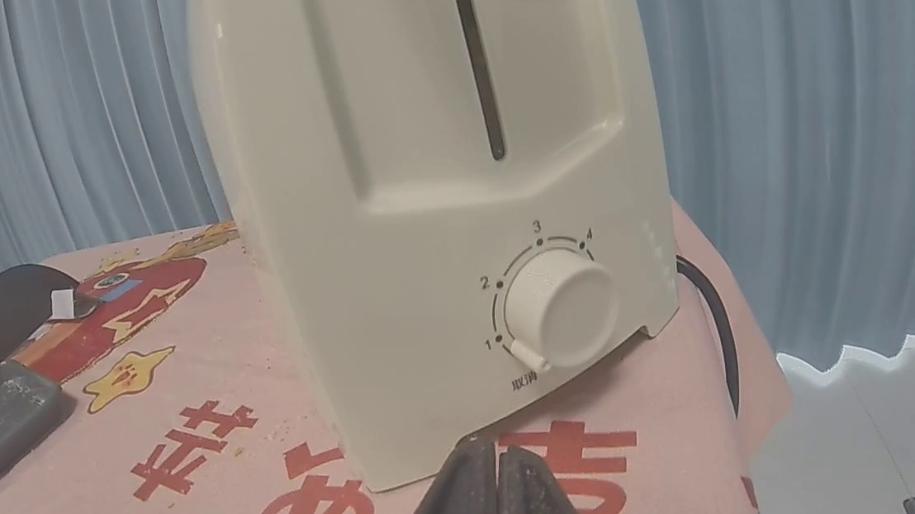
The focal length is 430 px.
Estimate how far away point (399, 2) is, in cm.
8.4
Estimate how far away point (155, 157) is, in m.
1.11
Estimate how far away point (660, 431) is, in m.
0.11
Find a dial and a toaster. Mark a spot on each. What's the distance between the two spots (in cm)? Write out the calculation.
Dial: at (554, 304), depth ≈ 9.9 cm
Toaster: at (418, 123), depth ≈ 9.2 cm
Gap in the image plane ≈ 5.1 cm
Depth gap = 9.9 − 9.2 = 0.7 cm
Straight-line distance = √(gap in the image plane² + depth gap²) = √(5.1² + 0.7²) = 5.1 cm
